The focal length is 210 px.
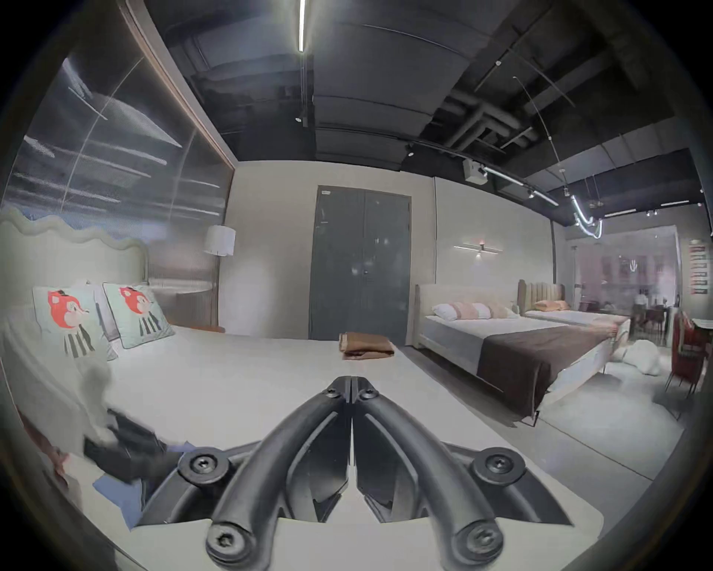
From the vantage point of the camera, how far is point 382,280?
3.060 meters

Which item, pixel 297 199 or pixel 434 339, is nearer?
pixel 434 339

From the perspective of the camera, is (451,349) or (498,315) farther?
(498,315)

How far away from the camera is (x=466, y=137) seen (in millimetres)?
2669

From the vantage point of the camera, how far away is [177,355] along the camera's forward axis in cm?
72.8

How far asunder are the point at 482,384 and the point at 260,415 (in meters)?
1.883

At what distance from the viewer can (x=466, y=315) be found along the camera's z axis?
257.3cm

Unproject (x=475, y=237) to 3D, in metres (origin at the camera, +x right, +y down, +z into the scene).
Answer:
(2.086, -0.860, 3.288)

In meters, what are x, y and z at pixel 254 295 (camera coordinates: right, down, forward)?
(-1.426, 0.122, 2.747)

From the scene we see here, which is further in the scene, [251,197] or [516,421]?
[251,197]

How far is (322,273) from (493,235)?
10.361 feet

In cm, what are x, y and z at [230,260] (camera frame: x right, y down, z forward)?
(-181.8, -38.3, 268.6)

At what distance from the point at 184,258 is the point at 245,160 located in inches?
76.79

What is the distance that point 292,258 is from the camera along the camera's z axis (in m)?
2.844

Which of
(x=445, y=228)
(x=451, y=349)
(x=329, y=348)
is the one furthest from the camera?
(x=445, y=228)

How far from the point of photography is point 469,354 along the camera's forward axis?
173.0 cm

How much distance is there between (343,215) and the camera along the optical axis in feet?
9.706

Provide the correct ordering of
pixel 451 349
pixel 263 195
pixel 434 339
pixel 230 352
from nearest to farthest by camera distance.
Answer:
pixel 230 352 → pixel 451 349 → pixel 434 339 → pixel 263 195

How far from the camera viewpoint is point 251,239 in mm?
2741

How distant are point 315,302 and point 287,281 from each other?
48.6 centimetres

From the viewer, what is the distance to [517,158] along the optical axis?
277.9 centimetres

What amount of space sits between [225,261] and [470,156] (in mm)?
3834

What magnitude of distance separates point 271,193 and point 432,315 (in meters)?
2.954
